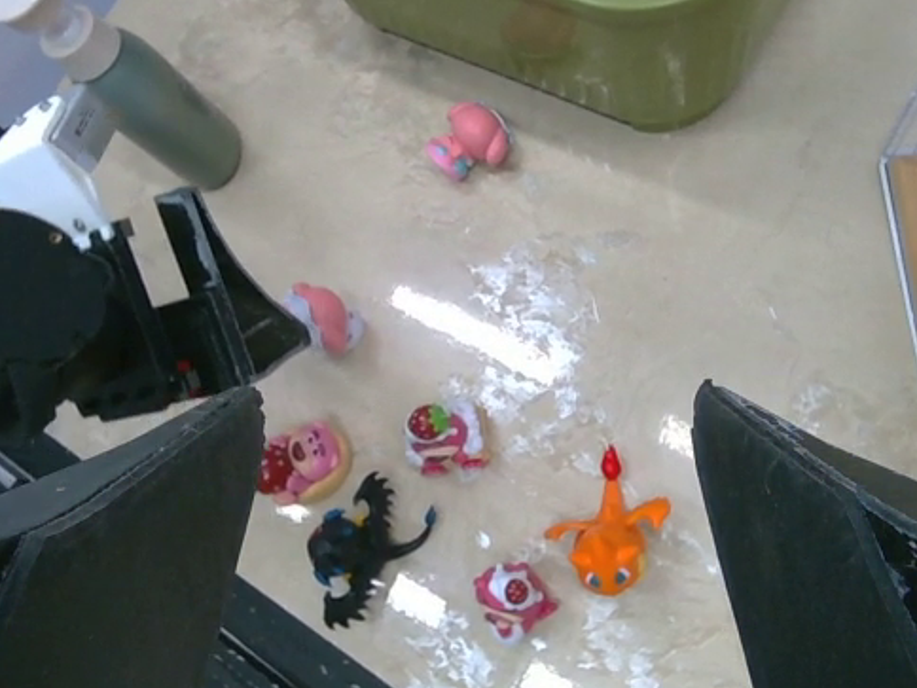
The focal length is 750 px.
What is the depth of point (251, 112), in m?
0.644
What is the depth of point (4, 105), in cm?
70.6
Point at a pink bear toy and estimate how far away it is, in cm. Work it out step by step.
Pixel: (480, 139)
Endpoints: (442, 170), (497, 115)
Span in pixels = √((497 - 442)² + (170 - 115)²) = 78 px
Real span ≈ 5.6 cm
Distance from the camera = focal length · real span / span in pixels = 750 · 5.6 / 78 = 53.8 cm
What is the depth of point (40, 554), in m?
0.075
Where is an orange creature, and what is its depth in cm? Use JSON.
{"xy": [611, 544], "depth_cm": 41.1}
